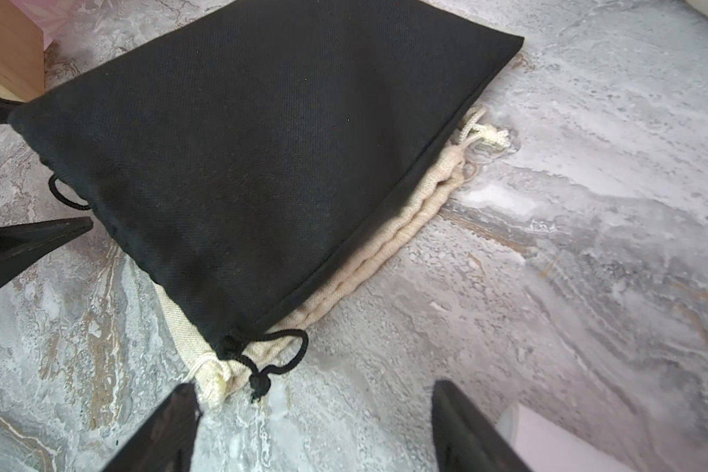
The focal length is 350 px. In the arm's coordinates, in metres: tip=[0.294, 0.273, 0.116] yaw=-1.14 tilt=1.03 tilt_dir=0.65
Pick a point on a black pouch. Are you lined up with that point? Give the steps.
Black pouch: at (243, 145)
Spot straight below the gripper: (378, 414)
Error right in the image ~ -0.051 m
Error up in the image ~ 0.120 m
Image right, in the arm's axes = (cos(yaw), sin(yaw)) = (cos(-1.14), sin(-1.14)) = (0.418, -0.909)
Image up, in the arm's axes = (-sin(yaw), cos(yaw)) = (0.909, 0.418)
Move = error right * image right + error up * image up = -0.051 * (0.418, -0.909) + 0.120 * (0.909, 0.418) = (0.088, 0.097) m
Goal = tip + move = (0.294, 0.273) + (0.088, 0.097) = (0.382, 0.370) m
Length of the move = sqrt(0.088**2 + 0.097**2) = 0.131 m
Lined up (within 0.02 m)? 0.131 >= 0.02, so no
